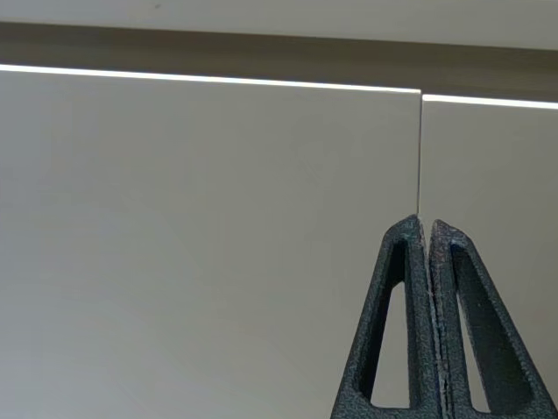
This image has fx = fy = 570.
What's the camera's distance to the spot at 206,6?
About 28.9 cm from the camera.
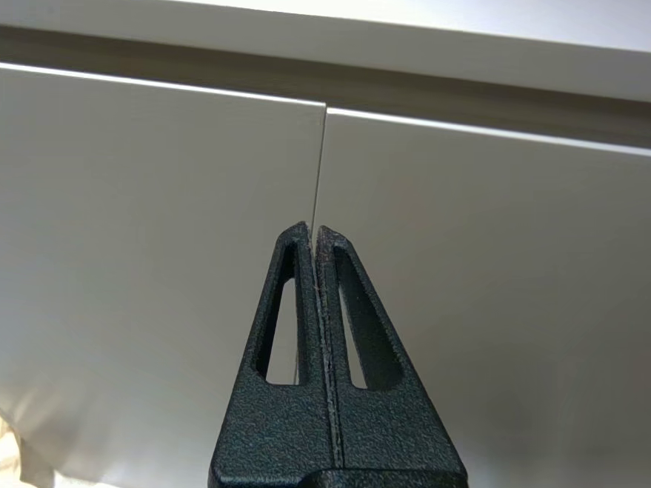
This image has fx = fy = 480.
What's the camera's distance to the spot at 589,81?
About 25.3 cm from the camera.
